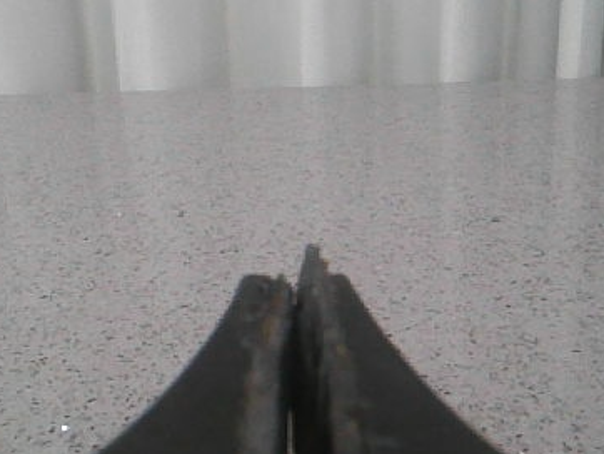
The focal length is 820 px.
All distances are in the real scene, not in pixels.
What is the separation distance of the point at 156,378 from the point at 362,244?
145 millimetres

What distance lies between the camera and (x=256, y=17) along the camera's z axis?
0.75m

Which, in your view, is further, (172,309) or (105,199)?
(105,199)

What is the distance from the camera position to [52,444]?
0.28m

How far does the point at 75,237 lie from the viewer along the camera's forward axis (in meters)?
0.45

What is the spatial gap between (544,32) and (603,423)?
54.5 cm

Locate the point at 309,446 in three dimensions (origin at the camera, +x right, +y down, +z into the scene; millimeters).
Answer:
(1, 26, 100)

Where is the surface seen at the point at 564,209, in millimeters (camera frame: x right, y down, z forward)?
(146, -10, 458)

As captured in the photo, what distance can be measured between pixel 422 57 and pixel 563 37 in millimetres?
130

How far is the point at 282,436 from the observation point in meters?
0.09

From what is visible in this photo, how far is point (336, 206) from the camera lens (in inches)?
18.68

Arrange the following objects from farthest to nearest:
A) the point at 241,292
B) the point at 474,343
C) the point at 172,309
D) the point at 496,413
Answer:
the point at 172,309
the point at 474,343
the point at 496,413
the point at 241,292

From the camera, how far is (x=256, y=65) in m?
0.77

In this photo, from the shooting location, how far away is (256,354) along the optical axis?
0.10 m

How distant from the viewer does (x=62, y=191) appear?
517 millimetres

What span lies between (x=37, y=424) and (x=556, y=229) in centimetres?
27.4

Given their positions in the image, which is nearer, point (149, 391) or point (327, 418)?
point (327, 418)

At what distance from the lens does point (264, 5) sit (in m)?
0.74

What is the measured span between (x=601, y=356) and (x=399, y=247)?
12.3 centimetres

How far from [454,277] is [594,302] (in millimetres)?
61

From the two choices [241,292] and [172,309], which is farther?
[172,309]

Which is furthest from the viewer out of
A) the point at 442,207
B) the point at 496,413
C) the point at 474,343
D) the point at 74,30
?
the point at 74,30

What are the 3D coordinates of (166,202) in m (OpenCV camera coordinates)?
(-0.082, -0.015, 0.491)
